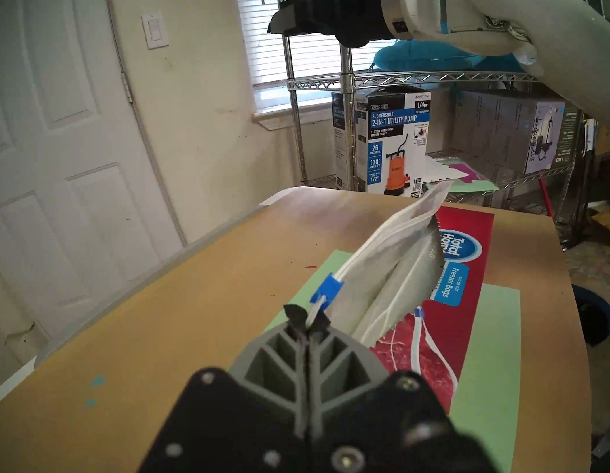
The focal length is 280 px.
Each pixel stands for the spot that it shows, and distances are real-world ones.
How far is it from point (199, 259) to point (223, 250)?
0.035m

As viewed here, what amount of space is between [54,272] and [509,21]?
152.9 cm

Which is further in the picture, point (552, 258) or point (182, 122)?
point (182, 122)

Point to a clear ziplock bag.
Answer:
[389,266]

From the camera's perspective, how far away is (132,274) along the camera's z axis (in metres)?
1.176

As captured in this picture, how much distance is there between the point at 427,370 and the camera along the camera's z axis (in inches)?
7.99

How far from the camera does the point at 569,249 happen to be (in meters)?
1.307

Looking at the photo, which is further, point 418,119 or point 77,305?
point 77,305

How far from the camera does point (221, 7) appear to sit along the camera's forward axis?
0.836 m

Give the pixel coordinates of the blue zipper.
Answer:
[326,288]

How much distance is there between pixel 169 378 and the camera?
8.66 inches

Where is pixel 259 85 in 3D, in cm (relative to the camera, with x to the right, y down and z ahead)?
(-17.4, -57.7, 104.8)

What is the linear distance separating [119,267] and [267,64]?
1029 mm

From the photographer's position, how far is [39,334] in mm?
1099

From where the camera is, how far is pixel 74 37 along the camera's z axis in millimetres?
735

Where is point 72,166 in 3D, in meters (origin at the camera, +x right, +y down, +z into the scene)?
(-0.847, -0.261, 0.912)

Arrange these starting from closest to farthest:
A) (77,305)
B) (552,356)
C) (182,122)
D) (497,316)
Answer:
1. (552,356)
2. (497,316)
3. (182,122)
4. (77,305)

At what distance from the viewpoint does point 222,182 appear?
1102 millimetres

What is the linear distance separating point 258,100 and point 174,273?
2.971ft
